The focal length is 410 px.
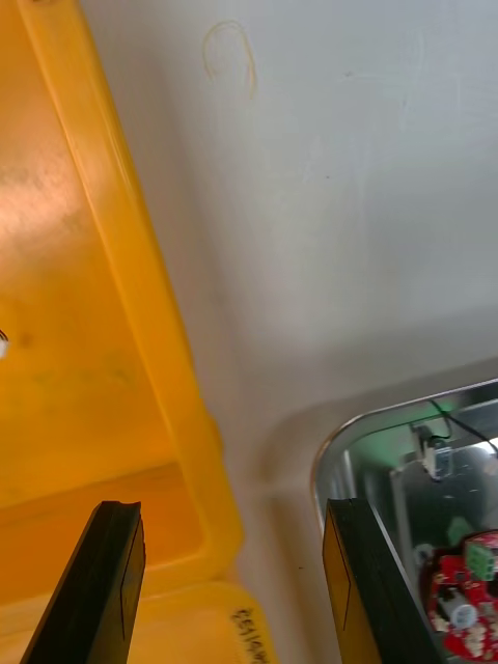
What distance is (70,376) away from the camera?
8.39 inches

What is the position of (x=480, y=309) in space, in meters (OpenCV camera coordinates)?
(0.134, -0.007, 0.224)

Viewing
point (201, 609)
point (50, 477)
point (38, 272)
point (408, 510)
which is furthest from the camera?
point (408, 510)

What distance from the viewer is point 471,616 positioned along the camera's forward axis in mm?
246

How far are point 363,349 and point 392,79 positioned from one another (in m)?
0.134

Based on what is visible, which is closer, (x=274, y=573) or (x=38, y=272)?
(x=38, y=272)

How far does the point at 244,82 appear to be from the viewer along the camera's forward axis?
0.187m

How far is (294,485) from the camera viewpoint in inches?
9.64

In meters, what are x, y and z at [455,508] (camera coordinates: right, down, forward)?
(0.138, 0.119, 0.256)

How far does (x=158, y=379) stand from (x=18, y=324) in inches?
3.99

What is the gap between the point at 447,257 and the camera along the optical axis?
0.705ft

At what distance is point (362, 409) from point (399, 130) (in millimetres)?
149

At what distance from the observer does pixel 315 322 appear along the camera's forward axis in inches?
8.63

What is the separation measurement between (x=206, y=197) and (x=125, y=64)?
6.8 cm

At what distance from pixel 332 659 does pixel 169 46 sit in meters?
0.388

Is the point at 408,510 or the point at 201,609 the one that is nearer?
the point at 201,609

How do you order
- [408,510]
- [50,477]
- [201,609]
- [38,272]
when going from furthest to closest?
[408,510], [50,477], [38,272], [201,609]

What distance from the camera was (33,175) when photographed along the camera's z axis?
18.7 cm

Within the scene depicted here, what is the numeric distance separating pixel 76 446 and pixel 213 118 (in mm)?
185

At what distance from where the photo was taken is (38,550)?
195 millimetres

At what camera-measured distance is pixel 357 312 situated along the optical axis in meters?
0.219

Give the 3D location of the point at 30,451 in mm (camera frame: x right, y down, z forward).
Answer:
(-115, 72, 223)
